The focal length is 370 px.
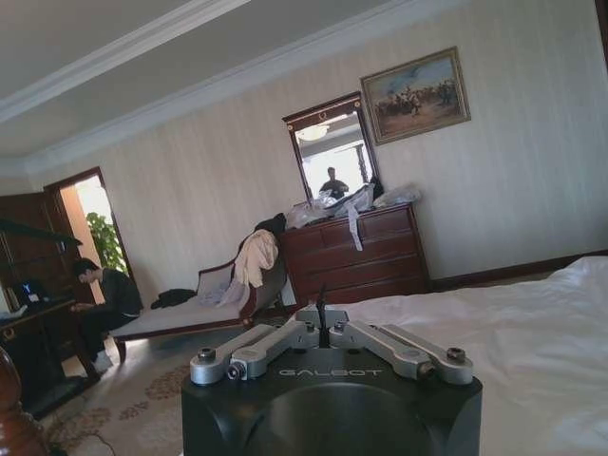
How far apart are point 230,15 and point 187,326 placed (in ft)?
8.521

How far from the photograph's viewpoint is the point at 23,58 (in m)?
2.706

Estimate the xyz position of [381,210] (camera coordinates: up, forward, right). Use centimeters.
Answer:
(16.6, 297.5, 65.4)

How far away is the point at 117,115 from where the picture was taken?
4.043 meters

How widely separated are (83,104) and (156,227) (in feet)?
4.819

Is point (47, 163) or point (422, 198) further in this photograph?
point (47, 163)

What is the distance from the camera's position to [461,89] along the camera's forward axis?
3083 mm

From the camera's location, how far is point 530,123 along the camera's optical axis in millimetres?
2987

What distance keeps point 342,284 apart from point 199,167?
2.003 metres

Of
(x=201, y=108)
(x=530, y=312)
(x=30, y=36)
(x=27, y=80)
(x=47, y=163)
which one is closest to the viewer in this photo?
(x=530, y=312)

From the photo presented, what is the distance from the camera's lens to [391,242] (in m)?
2.998

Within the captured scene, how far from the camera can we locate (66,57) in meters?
2.843

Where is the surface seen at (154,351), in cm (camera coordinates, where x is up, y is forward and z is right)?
(-124.6, 381.6, -149.4)

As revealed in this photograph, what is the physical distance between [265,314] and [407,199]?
6.272 feet

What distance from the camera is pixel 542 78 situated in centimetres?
290.7

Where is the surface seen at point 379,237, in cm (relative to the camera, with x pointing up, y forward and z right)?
(-4.8, 302.0, 64.8)

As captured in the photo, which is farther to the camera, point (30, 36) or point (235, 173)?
point (235, 173)

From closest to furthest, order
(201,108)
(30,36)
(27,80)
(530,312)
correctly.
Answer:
1. (530,312)
2. (30,36)
3. (27,80)
4. (201,108)

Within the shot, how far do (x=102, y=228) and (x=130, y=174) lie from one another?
0.976 meters

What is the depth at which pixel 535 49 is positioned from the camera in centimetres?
289.2

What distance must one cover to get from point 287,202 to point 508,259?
207.6cm

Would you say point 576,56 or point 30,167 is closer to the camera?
point 576,56

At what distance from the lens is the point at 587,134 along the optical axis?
288.1cm
